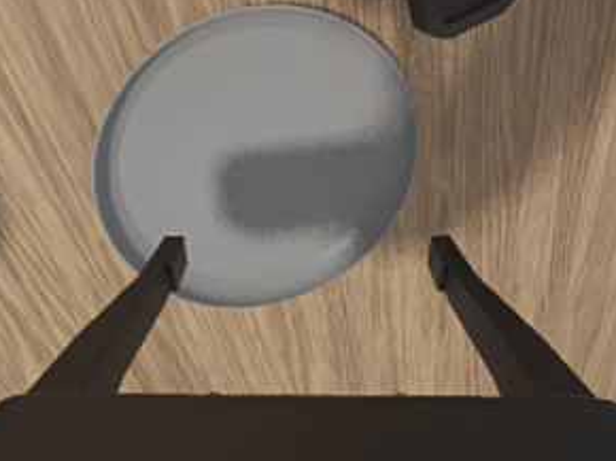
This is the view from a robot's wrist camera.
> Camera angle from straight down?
around 39°
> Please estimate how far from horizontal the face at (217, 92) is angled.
around 0°
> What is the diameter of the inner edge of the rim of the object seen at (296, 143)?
around 15 cm
